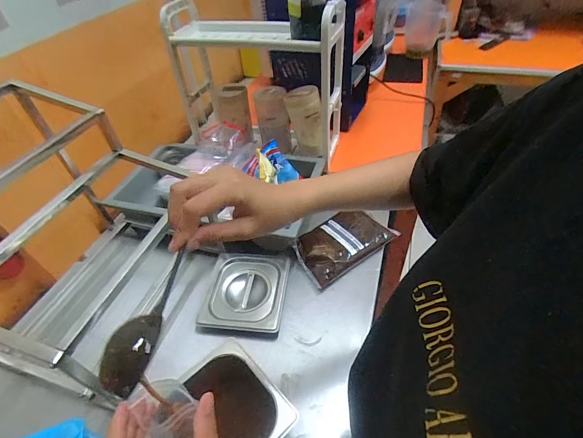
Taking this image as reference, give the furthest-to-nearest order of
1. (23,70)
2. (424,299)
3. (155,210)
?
(23,70) → (155,210) → (424,299)

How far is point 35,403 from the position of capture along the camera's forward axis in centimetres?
61.5

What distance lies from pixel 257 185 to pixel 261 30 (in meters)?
0.70

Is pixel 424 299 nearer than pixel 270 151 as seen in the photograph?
Yes

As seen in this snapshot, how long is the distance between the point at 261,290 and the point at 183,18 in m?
0.73

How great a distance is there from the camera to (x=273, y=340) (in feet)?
2.03

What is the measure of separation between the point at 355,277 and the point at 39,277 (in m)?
1.33

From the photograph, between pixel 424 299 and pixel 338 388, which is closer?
pixel 424 299

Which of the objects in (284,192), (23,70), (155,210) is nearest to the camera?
(284,192)

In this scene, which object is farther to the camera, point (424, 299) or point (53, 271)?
point (53, 271)

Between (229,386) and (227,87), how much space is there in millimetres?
737

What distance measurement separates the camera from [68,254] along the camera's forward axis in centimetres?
135.4

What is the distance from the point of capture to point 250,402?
512 mm

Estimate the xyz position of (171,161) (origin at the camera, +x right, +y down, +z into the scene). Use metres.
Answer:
(-0.346, -0.166, 0.945)

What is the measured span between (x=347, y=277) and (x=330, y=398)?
245 millimetres

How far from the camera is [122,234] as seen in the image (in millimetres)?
820

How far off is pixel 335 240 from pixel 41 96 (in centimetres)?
61.3

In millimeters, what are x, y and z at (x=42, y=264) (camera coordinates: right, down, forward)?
(-1005, 184, 1324)

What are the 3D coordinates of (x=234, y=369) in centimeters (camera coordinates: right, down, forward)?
(-9.1, 23.9, 52.1)

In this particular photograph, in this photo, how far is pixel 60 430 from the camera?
1.196 feet

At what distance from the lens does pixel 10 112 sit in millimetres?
1028

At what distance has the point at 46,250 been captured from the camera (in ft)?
4.27

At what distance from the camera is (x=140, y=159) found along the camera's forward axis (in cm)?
62.3
